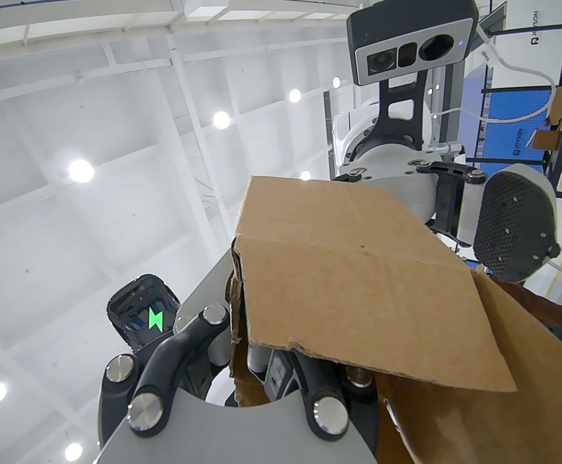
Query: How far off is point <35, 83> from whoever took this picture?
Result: around 2.48m
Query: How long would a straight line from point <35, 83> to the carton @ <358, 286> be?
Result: around 4.13m
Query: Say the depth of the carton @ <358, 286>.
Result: around 0.08m
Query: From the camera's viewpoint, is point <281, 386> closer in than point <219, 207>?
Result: yes
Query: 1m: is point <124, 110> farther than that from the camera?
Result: yes
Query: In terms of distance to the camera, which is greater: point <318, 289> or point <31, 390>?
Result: point <31, 390>
